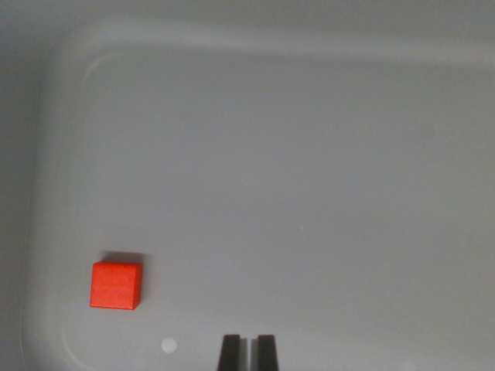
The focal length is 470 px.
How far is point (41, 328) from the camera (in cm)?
49.2
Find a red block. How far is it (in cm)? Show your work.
Position in the image: (116, 282)
Edges: (91, 283), (140, 287)
Size in the image = √((140 − 91)² + (287 − 283)²) = 49 px
True size ≈ 4.7 cm
Distance = focal length × true size ÷ size in the image = 470 × 4.7 ÷ 49 = 45.1 cm
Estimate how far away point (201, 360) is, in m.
0.488
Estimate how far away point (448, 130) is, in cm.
47.8
